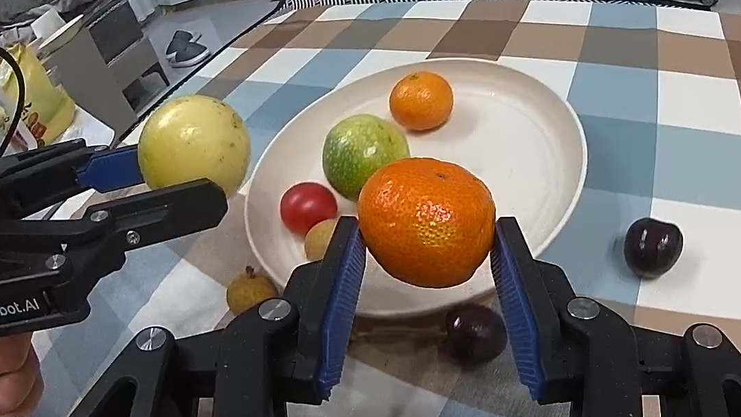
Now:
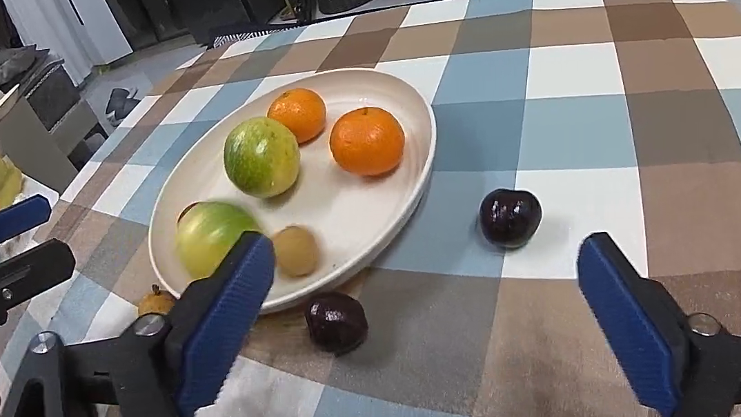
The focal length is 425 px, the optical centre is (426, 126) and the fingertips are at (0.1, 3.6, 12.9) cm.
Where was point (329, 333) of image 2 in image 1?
[466, 347]
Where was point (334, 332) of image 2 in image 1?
[470, 346]
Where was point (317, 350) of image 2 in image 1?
[444, 362]
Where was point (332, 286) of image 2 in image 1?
[474, 299]
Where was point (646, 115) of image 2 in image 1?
out of view
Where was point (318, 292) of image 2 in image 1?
[461, 304]
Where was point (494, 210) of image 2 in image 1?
[642, 239]
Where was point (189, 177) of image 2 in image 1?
[295, 147]
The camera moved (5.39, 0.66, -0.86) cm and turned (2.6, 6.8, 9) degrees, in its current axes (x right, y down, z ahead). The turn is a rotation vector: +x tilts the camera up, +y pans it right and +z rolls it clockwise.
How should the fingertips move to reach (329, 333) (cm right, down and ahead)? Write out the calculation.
Same point in image 1: (466, 347)
Lens distortion: too large to triangulate
Estimated depth: about 15.7 cm
Right of the camera: about -4.0 cm
Down from the camera: about 8.5 cm
From the fingertips = (right, down, depth) - fingertips = (-4.0, 8.5, 15.7) - (0.1, 3.6, 12.9) = (-4.1, 4.9, 2.8) cm
Between the fingers? no
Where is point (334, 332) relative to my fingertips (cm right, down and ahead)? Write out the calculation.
Same point in image 1: (470, 346)
Lens distortion: too large to triangulate
Estimated depth: about 15.7 cm
Right of the camera: about -3.8 cm
Down from the camera: about 8.4 cm
From the fingertips = (right, down, depth) - fingertips = (-3.8, 8.4, 15.7) - (0.1, 3.6, 12.9) = (-3.9, 4.8, 2.8) cm
Between the fingers? no
